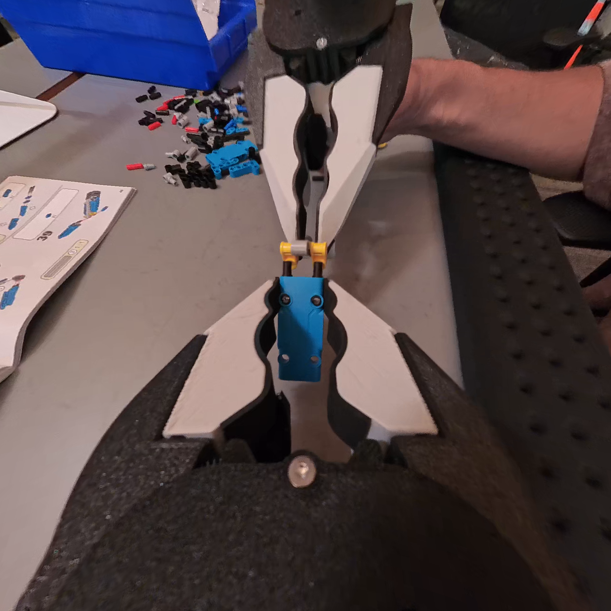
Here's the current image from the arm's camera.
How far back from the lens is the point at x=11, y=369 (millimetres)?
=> 166 mm
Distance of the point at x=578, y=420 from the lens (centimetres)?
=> 14.9 cm
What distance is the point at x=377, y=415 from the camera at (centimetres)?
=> 6.6 cm
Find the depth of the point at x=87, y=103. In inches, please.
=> 13.5 in
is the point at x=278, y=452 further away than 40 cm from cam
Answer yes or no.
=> no
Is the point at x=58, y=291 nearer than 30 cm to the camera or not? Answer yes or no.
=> yes
